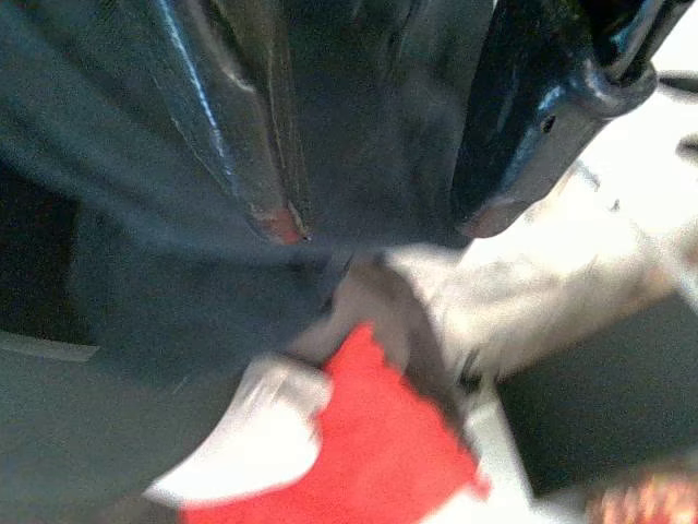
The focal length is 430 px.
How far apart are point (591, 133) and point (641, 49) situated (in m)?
0.012

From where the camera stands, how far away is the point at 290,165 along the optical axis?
7.3 centimetres

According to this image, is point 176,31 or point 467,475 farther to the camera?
point 467,475

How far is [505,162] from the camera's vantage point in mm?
71

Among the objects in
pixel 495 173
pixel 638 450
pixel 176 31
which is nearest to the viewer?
pixel 176 31

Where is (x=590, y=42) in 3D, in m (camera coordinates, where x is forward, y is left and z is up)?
(0.056, -0.032, 0.030)

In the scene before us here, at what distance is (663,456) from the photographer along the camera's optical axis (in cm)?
85.3

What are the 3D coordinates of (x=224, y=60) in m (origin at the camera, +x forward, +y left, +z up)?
(0.054, 0.016, 0.026)

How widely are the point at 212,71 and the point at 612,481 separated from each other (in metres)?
1.143

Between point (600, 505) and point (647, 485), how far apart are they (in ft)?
0.373

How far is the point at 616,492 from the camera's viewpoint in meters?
0.956

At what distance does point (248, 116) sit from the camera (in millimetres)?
60

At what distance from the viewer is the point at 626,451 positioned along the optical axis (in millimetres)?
894

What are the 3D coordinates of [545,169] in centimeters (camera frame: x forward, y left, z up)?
(7.0, -3.2, 1.6)

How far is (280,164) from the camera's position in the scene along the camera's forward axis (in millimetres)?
69

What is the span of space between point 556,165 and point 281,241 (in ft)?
0.193

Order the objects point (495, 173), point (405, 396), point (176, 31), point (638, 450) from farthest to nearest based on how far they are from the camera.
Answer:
point (638, 450) > point (405, 396) > point (495, 173) > point (176, 31)

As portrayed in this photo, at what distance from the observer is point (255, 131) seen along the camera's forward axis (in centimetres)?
6.2

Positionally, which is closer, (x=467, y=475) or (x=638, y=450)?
(x=467, y=475)

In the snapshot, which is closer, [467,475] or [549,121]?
[549,121]

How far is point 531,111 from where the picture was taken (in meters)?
0.063

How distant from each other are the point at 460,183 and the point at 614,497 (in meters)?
1.167
